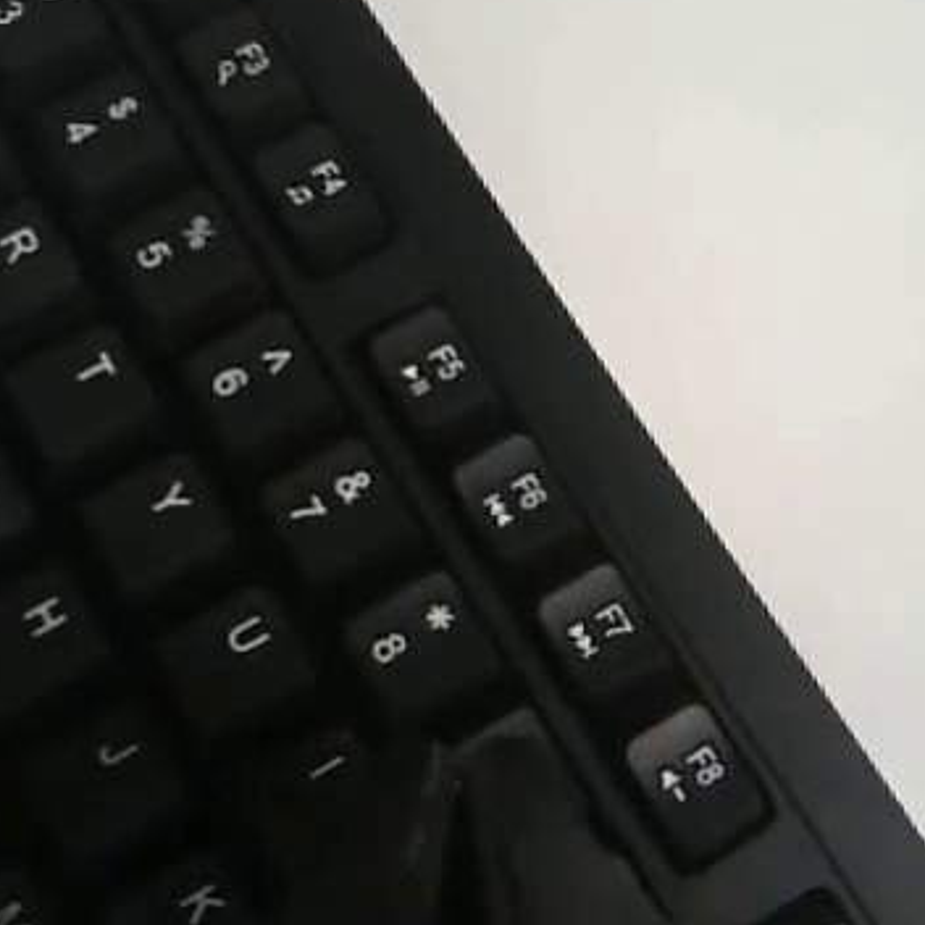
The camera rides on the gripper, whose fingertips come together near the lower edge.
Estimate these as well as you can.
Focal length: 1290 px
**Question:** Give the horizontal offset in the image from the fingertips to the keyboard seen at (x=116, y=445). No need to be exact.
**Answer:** Left 40 millimetres

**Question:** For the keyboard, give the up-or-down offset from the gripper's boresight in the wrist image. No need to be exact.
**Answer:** Up 29 millimetres

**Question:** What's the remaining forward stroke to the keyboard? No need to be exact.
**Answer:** 50 millimetres

